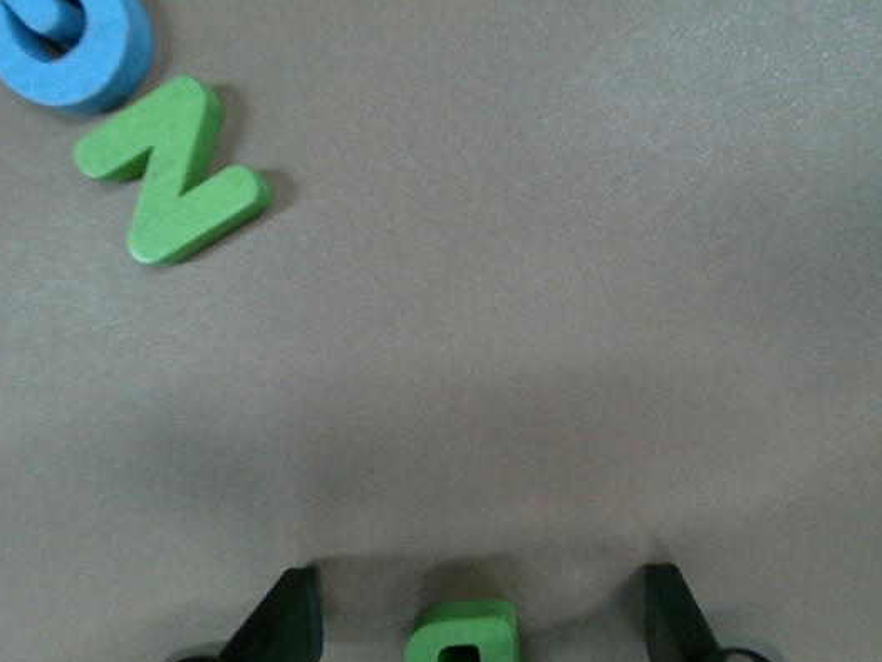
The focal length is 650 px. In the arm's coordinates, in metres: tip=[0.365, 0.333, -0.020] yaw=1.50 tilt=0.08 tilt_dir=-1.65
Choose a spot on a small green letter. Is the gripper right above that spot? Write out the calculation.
Small green letter: pixel (463, 657)
Going straight down, the gripper lands at: (482, 585)
Gap right in the image ≈ -0.002 m
Gap up in the image ≈ -0.009 m
Image right, in the arm's axes = (cos(yaw), sin(yaw)) = (cos(1.50), sin(1.50)) = (0.071, 0.997)
Image up, in the arm's axes = (-sin(yaw), cos(yaw)) = (-0.997, 0.071)
Move = gap right · image right + gap up · image up = -0.002 · (0.071, 0.997) + (-0.009) · (-0.997, 0.071) = (0.009, -0.003) m
Goal = tip + move = (0.365, 0.333) + (0.009, -0.003) = (0.374, 0.330) m
Distance to move = √(0.009² + (-0.003)²) = 0.009 m
Lined up (within 0.02 m)? 0.009 < 0.02, so yes
